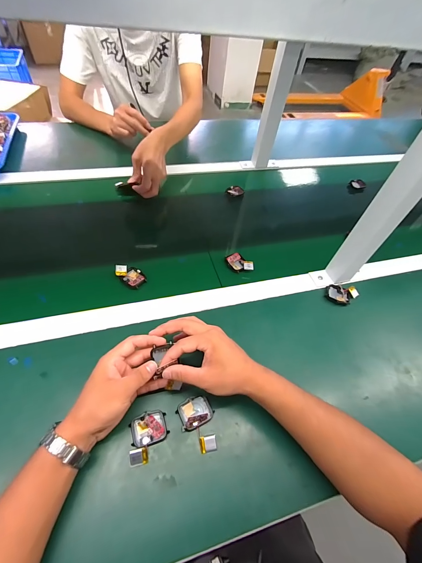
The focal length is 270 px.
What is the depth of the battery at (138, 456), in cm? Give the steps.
Edge pixels: (139, 448), (139, 465)
True span ≈ 2.2 cm
Span in pixels = 465 − 448 = 17 px
Depth = focal length × true span / span in pixels = 270 × 2.2 / 17 = 34.9 cm
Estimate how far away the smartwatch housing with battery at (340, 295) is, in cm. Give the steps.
Edge pixels: (325, 291), (359, 295)
True span ≈ 6.7 cm
Span in pixels = √((359 − 325)² + (295 − 291)²) = 34 px
Depth = focal length × true span / span in pixels = 270 × 6.7 / 34 = 53.2 cm
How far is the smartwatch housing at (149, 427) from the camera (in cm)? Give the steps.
Edge pixels: (130, 432), (166, 426)
True span ≈ 4.9 cm
Span in pixels = √((166 − 130)² + (432 − 426)²) = 36 px
Depth = focal length × true span / span in pixels = 270 × 4.9 / 36 = 36.8 cm
